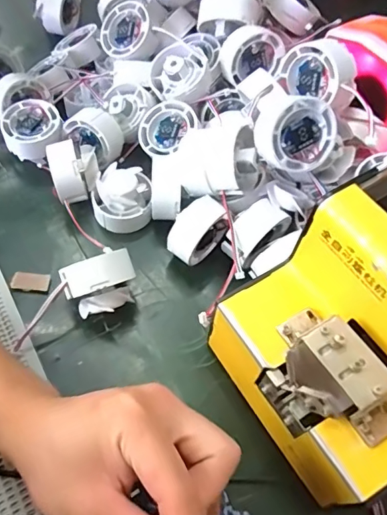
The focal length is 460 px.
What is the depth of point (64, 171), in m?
0.391
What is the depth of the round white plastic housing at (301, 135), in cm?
34.5
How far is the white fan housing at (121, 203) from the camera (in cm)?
39.9
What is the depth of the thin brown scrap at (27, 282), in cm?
37.9
